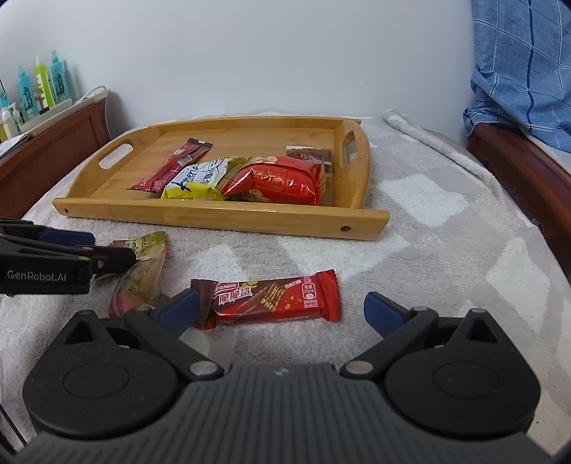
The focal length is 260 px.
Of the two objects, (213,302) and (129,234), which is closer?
(213,302)

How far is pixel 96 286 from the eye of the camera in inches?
7.25

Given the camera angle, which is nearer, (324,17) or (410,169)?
(410,169)

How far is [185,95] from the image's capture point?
593mm

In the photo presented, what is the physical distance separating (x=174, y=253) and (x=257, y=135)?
23.3 centimetres

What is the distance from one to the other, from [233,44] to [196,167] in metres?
0.42

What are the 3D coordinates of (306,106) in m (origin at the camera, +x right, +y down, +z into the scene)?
(0.055, -0.283, 0.576)

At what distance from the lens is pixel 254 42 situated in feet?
1.61

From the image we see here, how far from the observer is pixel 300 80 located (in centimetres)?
53.8

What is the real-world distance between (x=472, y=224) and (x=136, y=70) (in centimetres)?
79.5

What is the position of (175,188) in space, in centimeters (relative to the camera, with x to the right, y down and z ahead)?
(-9.9, -3.6, 23.1)

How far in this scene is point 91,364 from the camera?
48 mm

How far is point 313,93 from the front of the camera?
1.814 feet

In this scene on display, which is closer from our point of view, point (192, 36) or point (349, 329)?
point (349, 329)

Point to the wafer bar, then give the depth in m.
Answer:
(271, 298), 0.156 m

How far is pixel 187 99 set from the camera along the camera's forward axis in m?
0.60

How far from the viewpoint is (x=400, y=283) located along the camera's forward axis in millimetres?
174

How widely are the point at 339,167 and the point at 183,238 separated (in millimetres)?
167
